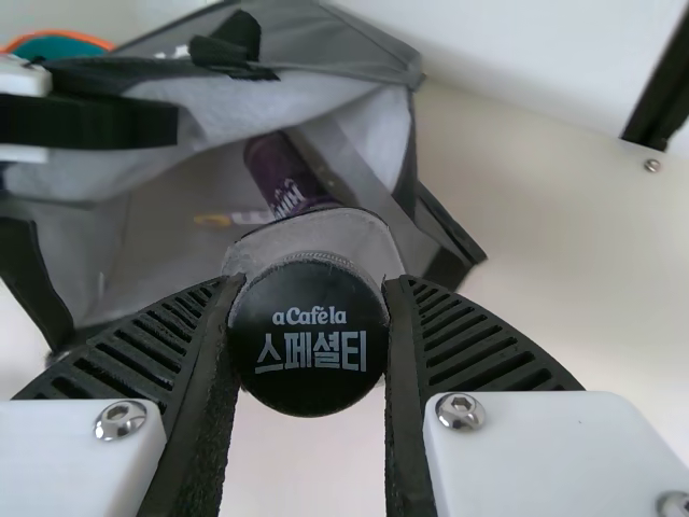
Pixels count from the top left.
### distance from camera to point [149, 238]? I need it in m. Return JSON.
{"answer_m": 0.457}

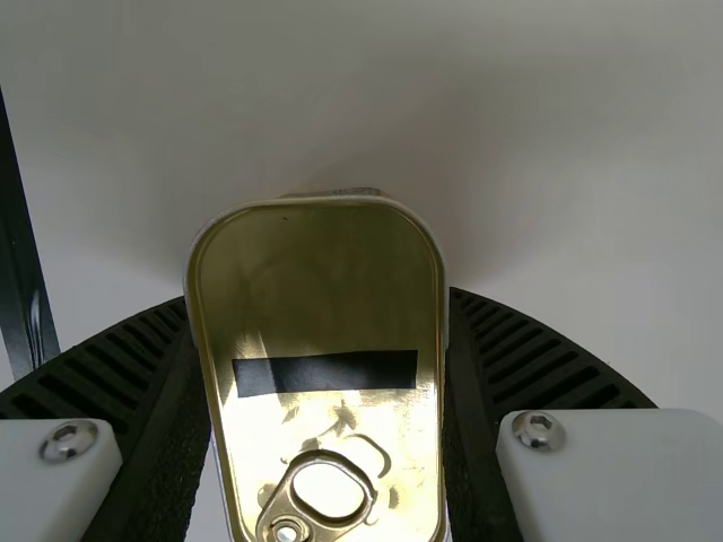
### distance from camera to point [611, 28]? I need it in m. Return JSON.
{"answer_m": 0.124}

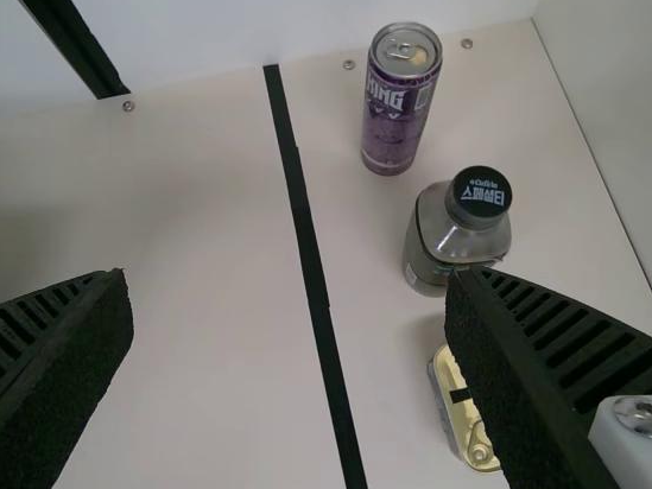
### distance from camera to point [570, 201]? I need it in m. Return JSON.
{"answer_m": 0.474}

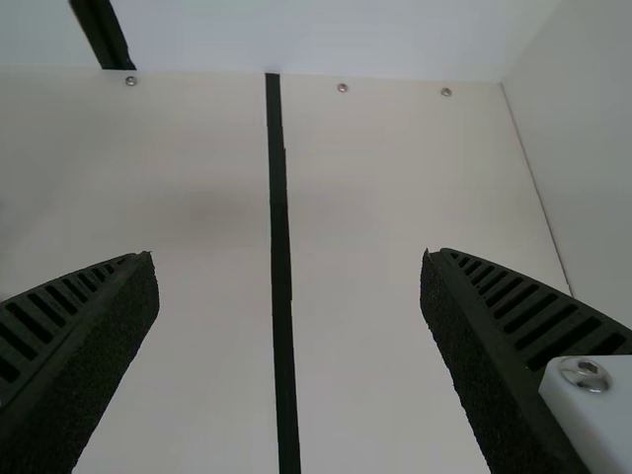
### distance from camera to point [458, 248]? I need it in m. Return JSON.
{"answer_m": 0.422}

